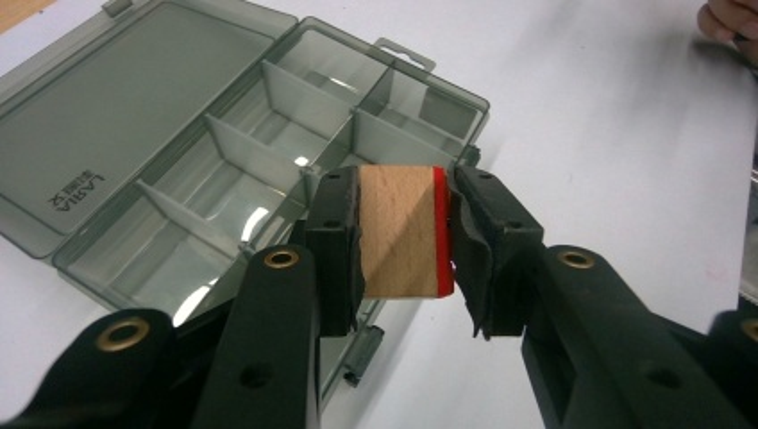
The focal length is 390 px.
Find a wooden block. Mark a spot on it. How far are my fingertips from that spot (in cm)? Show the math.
Where the fingertips would meet: at (413, 221), depth ≈ 11.2 cm
Wooden block: at (406, 267), depth ≈ 9.8 cm
Forward = object depth - fingertip depth = 9.8 - 11.2 = -1.4 cm
Right of the fingertips ≈ -0.3 cm
Down from the fingertips ≈ 1.1 cm
Straight-line distance = sqrt(forward^2 + right^2 + down^2) = sqrt((-1.4)^2 + (-0.3)^2 + 1.1^2) = 1.8 cm
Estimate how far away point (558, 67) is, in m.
0.310
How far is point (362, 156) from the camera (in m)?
0.249
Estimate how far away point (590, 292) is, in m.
0.065
